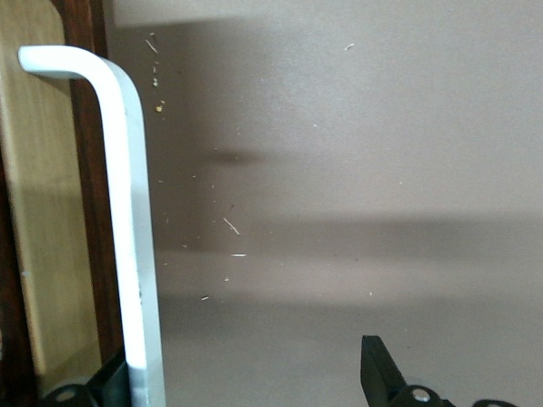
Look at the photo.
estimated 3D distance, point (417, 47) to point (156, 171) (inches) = 8.1
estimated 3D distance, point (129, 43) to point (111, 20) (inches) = 0.8
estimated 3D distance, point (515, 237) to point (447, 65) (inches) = 4.9
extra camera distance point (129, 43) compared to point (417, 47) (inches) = 1.5
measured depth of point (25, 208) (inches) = 4.8
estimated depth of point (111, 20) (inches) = 10.4
